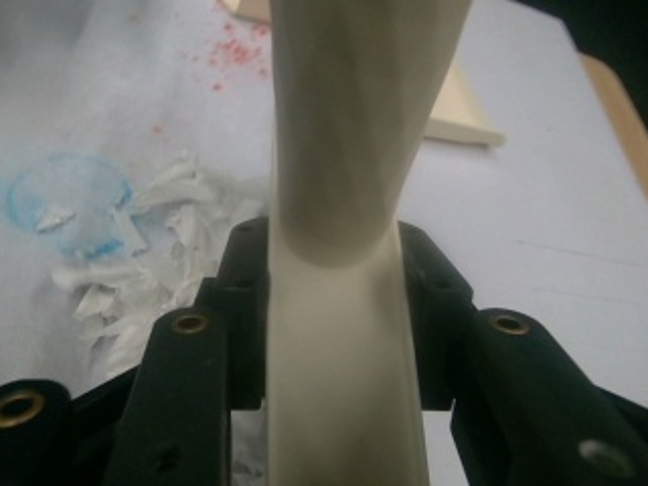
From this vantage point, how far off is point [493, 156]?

0.297 meters or so.

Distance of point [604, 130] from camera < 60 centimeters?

yes

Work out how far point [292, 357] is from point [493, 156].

Roughly 0.257 meters in a straight line.

